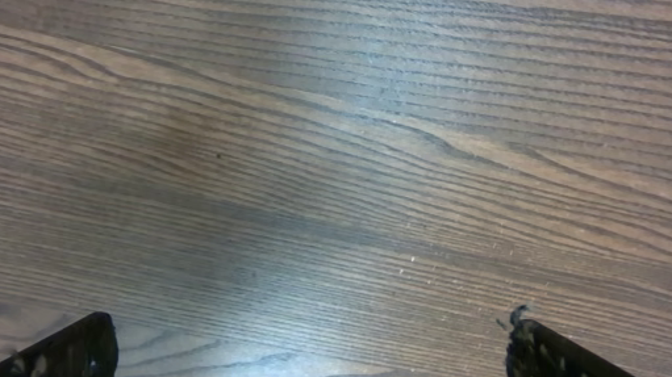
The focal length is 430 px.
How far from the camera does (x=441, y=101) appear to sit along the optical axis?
0.837ft

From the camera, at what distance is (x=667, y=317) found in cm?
30.7

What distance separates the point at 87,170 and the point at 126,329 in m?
0.103

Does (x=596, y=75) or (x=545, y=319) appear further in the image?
(x=545, y=319)

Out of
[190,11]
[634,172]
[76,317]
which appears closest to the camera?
[190,11]

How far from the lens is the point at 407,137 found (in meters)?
0.257

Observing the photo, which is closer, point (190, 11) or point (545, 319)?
point (190, 11)

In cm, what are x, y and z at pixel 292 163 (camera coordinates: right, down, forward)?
(-2.6, -1.5, 25.2)

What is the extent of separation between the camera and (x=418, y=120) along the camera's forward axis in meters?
0.256

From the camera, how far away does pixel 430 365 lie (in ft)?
0.962

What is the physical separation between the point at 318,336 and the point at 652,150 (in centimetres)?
24.5

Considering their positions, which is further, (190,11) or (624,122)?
(624,122)

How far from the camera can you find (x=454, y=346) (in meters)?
0.292

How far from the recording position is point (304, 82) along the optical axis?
0.243 m

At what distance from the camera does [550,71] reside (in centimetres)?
25.9

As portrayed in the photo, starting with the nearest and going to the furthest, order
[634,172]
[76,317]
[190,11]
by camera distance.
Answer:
[190,11] → [76,317] → [634,172]

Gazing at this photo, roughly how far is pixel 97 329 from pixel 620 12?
306 millimetres

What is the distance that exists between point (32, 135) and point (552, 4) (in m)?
0.307

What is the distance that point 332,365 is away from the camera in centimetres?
28.5

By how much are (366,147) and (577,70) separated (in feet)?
0.445

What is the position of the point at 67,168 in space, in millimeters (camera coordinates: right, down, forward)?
(-154, -11, 237)

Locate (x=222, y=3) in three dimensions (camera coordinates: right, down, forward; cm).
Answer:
(-6.2, -10.1, 22.9)

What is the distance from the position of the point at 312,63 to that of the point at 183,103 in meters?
0.076
